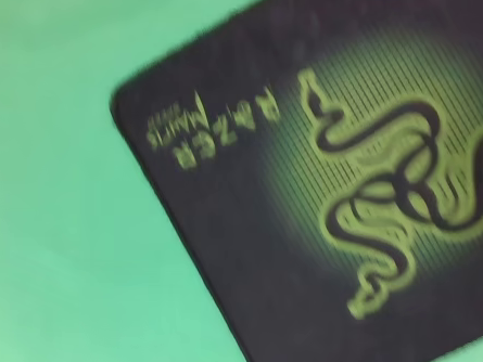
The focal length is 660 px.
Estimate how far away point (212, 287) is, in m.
0.414
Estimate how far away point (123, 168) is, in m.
0.418
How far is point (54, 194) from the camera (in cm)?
42.5
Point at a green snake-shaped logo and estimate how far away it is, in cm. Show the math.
Location: (407, 194)
Endpoints: (381, 307), (431, 101)
Span in pixels = √((431 − 381)² + (307 − 101)²) = 212 px
Real span ≈ 12.6 cm
Depth = focal length × real span ÷ span in pixels = 660 × 12.6 ÷ 212 = 39.2 cm
